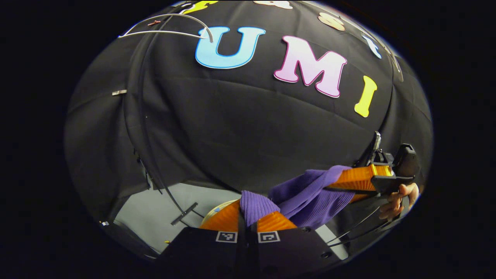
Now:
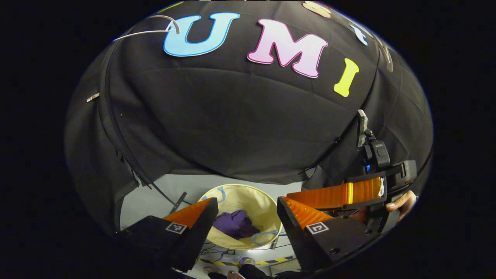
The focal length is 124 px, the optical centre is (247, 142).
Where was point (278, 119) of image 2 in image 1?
[301, 139]
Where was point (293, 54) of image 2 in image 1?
[316, 72]
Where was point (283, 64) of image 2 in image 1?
[306, 83]
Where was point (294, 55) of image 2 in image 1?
[317, 74]
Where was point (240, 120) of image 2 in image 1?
[264, 138]
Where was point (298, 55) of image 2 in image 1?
[321, 74]
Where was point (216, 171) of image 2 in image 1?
[232, 187]
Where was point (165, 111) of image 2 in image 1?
[191, 121]
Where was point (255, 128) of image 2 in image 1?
[278, 147]
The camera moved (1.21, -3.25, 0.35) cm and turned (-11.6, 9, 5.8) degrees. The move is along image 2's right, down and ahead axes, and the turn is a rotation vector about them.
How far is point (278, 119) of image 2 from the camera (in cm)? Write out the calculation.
Match in image 1: (301, 139)
Lens distortion: small
Corrected for the turn = (301, 139) rotated by (11.6, -9, -5.8) degrees = (279, 110)
Shift in y = 110 - 119 = -9 px, too small to triangulate
Depth by eye ≈ 61.4 cm
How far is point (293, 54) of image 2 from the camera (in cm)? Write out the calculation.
Match in image 1: (316, 72)
Lens distortion: too large to triangulate
Depth by eye ≈ 36.8 cm
